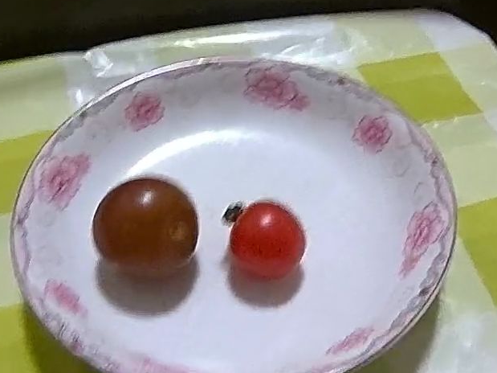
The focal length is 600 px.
* **the dark tomato at (146, 219) real width:** 40mm
* **the dark tomato at (146, 219) depth:** 219mm
